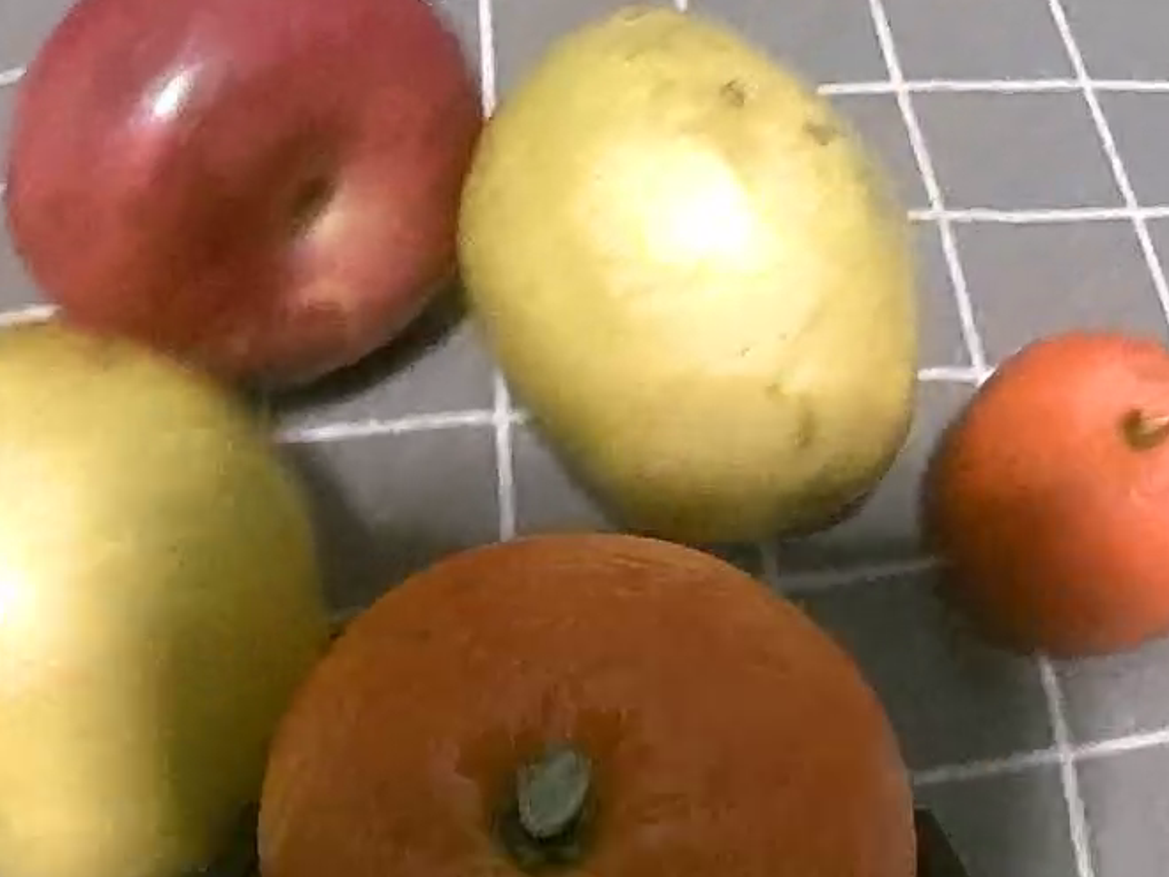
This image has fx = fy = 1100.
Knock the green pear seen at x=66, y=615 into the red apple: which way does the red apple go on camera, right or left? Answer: right
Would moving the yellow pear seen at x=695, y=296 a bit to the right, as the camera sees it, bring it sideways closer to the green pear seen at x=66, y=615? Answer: no
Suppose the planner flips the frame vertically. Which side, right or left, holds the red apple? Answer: left
